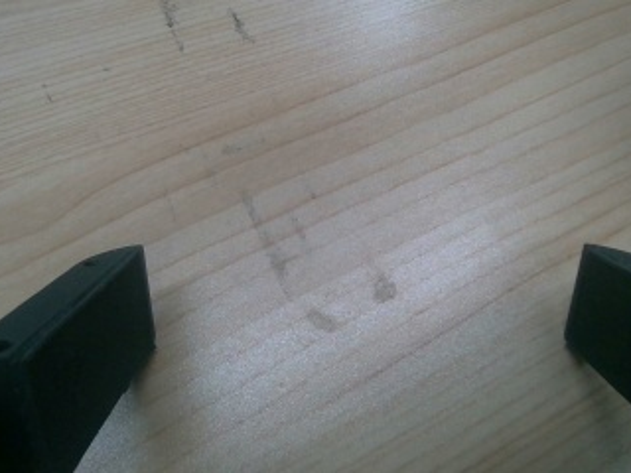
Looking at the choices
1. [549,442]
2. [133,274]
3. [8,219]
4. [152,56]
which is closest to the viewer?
[133,274]

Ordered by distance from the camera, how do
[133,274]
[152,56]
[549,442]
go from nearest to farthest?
[133,274], [549,442], [152,56]

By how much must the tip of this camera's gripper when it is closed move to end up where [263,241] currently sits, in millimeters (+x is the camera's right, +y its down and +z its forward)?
(-24, -6, 6)

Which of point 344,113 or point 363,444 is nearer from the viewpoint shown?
point 363,444

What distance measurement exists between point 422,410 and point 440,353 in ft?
0.048

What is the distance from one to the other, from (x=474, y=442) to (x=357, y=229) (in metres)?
0.060

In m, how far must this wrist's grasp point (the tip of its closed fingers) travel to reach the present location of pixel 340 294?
0.008

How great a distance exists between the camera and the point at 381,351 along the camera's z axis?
0.108 meters

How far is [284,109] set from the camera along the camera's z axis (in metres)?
0.137

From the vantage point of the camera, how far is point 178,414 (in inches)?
4.01

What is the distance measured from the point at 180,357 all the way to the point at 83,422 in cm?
4.0

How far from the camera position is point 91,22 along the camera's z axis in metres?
0.149

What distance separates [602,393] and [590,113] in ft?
0.288

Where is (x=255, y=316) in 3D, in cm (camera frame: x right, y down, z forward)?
(-1.6, 2.1, 11.1)

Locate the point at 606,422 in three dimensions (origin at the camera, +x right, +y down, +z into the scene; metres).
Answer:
(0.070, 0.045, 0.102)

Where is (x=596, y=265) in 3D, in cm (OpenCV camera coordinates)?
(5.5, 0.6, 8.3)

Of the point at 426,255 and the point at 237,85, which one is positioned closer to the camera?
the point at 426,255

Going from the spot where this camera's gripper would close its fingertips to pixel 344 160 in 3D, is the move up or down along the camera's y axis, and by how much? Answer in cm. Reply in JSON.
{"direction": "up", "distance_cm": 3.1}

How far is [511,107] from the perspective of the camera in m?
0.139

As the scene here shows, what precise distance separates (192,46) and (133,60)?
0.067ft

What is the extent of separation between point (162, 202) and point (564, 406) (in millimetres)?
119

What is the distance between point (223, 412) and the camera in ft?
0.335

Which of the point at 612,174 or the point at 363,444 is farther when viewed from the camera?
the point at 612,174

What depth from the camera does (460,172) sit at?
129 millimetres

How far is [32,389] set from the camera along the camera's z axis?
56mm

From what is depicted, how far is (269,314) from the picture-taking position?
0.112 meters

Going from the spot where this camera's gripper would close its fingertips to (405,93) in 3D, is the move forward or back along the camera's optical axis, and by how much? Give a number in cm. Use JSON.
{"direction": "forward", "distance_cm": 2.7}
